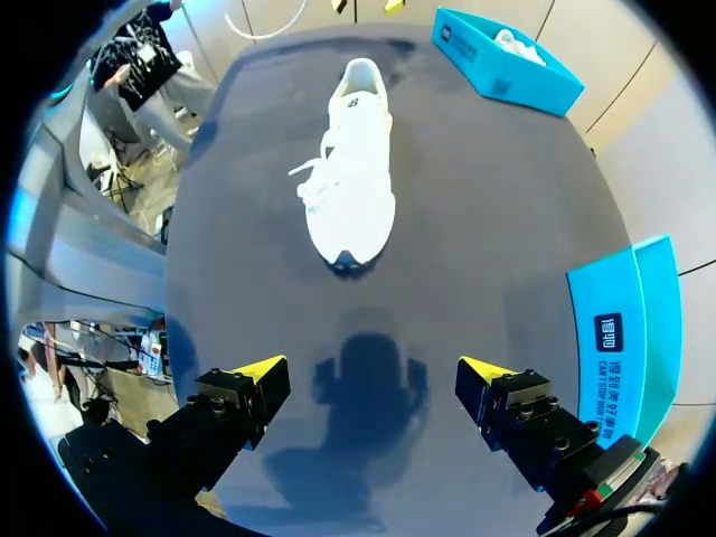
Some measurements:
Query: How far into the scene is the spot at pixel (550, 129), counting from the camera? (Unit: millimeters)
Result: 362 millimeters from the camera.
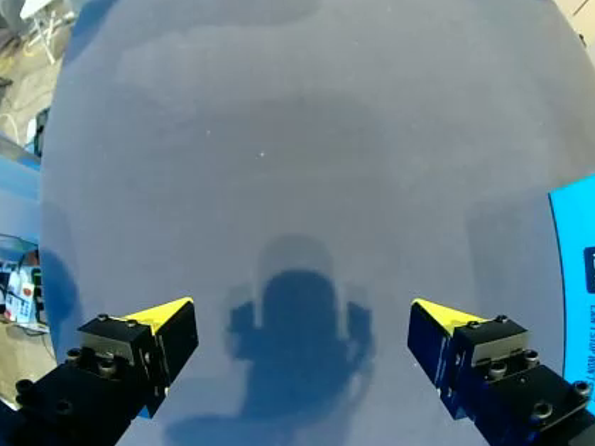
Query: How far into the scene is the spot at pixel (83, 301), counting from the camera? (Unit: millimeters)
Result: 265 millimeters from the camera.
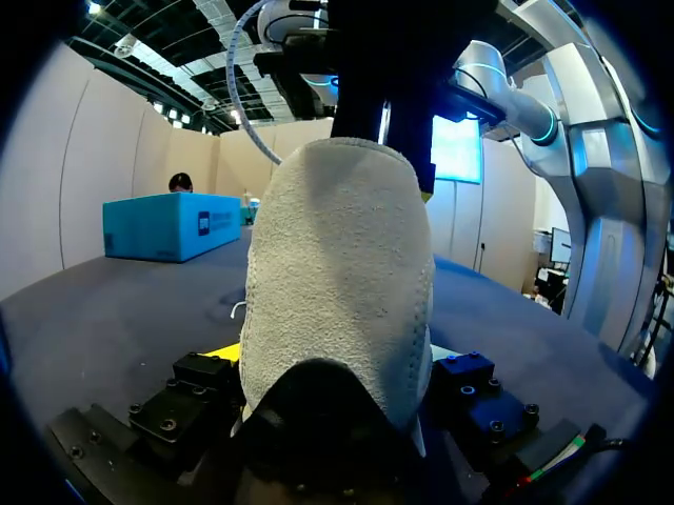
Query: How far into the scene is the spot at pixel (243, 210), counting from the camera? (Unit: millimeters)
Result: 1788 millimeters from the camera.
